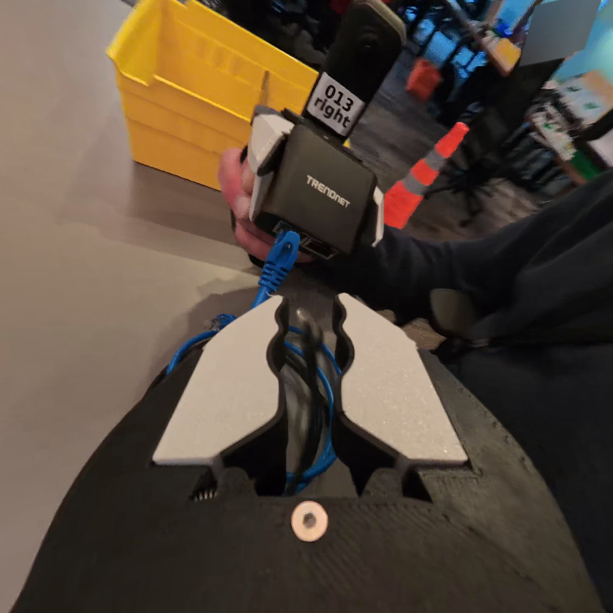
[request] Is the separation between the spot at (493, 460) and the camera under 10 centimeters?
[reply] yep
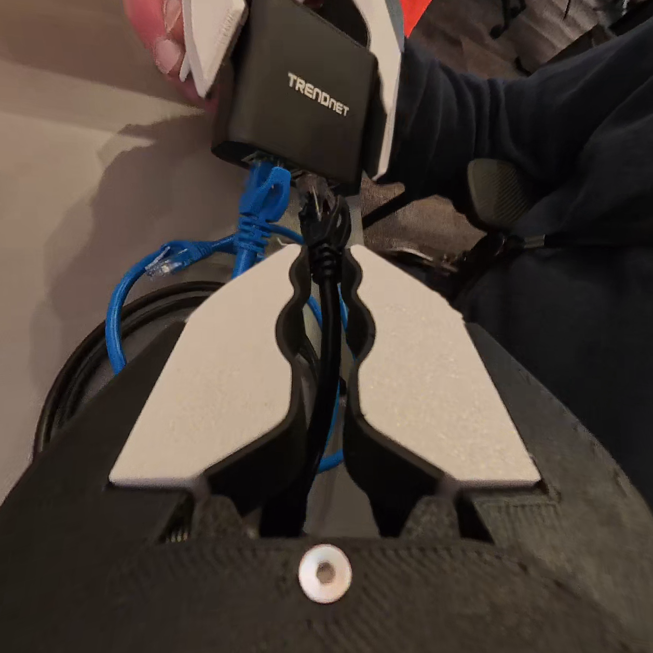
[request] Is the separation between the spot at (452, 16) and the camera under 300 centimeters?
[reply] yep
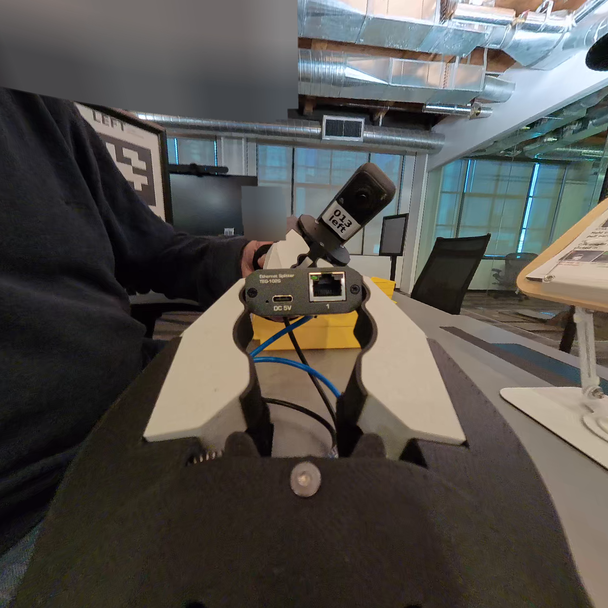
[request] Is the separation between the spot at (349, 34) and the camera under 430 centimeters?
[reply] yep
